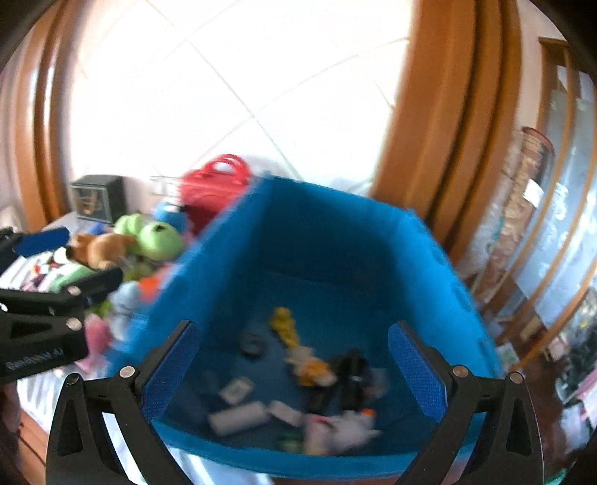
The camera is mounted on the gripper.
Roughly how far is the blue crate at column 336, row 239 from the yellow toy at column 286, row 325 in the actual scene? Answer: 10.5 in
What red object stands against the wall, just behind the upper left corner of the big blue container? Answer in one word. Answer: Bag
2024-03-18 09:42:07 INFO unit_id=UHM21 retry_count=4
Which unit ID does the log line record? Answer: The unit ID is UHM21.
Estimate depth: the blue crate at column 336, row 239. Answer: 24.5 in
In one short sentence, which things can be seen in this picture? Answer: A gripper with blue pads, a blue bin holding small items, a pile of plush toys, a red bag, a dark box and a tiled wall with wooden trim are in view.
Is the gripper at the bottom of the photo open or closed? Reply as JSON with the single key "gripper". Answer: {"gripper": "open"}
